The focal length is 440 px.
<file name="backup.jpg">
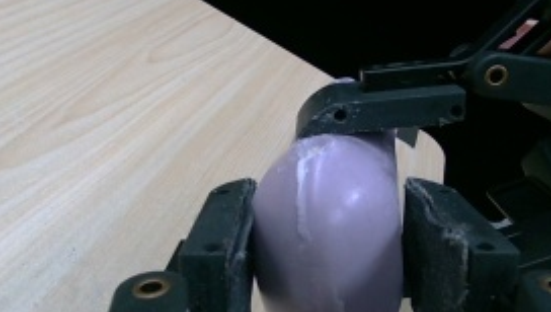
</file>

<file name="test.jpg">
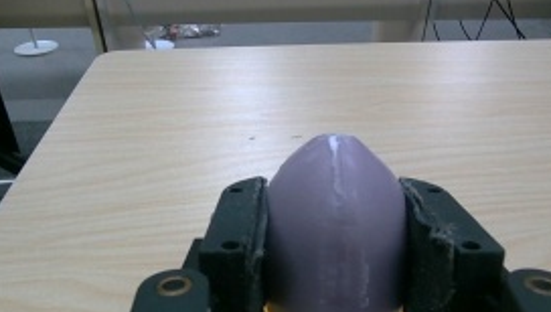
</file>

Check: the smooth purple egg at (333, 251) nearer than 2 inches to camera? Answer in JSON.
{"estimate": false}
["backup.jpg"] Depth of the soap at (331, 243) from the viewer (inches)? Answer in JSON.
{"estimate_in": 3.0}
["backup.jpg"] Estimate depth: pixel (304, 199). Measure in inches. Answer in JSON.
{"estimate_in": 3.2}
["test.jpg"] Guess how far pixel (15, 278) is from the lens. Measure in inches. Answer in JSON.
{"estimate_in": 8.5}
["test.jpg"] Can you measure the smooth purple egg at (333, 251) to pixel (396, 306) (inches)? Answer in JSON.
{"estimate_in": 0.8}
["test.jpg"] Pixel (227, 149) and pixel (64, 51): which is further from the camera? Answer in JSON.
{"estimate": "pixel (64, 51)"}
